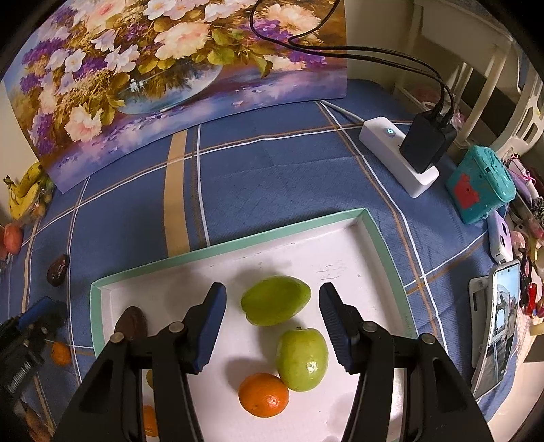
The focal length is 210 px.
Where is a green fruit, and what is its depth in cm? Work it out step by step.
Position in the image: (276, 300)
Opposite edges: (245, 315), (306, 284)
Size in pixels = √((306 - 245)² + (315 - 284)²) = 68 px
Real size ≈ 5.1 cm
Depth = focal length · real size / size in pixels = 210 · 5.1 / 68 = 15.8 cm
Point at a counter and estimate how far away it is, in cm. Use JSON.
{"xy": [272, 169], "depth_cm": 22.9}
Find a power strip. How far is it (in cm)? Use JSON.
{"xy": [398, 160], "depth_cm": 20.4}
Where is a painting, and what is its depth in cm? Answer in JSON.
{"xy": [170, 67], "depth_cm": 19.5}
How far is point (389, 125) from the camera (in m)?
0.22
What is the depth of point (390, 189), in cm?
21.5
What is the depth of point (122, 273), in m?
0.16
